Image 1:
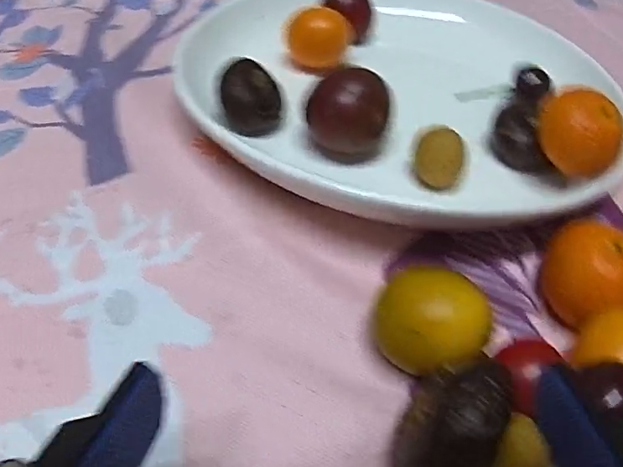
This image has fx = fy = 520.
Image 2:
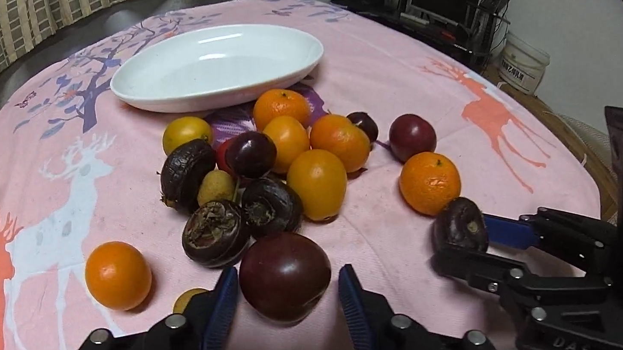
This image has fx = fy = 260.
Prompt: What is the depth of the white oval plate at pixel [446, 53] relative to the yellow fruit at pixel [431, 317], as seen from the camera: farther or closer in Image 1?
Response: farther

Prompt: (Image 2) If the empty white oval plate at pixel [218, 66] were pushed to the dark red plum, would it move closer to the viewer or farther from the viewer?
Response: closer

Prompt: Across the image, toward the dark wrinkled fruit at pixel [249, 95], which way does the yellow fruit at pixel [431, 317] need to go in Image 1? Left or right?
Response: left

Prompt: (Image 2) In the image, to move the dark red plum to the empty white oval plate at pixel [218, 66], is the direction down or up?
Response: up

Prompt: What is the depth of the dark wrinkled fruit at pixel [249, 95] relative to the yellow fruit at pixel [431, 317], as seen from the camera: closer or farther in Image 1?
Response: farther

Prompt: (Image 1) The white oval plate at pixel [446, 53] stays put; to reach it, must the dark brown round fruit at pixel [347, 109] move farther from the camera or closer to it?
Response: farther

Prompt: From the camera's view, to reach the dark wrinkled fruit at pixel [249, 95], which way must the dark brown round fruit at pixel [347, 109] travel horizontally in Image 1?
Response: left

